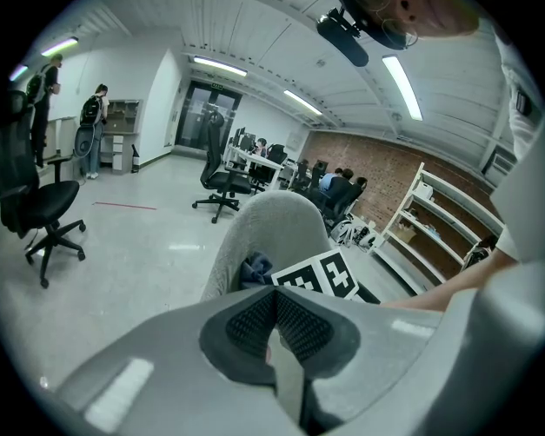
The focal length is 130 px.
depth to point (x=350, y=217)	2.45 m
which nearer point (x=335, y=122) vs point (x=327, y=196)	point (x=327, y=196)
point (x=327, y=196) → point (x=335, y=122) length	3.25 m
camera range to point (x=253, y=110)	3.89 m
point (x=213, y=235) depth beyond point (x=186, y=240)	0.18 m
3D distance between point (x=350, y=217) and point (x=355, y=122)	3.06 m
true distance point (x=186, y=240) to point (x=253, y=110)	4.91 m
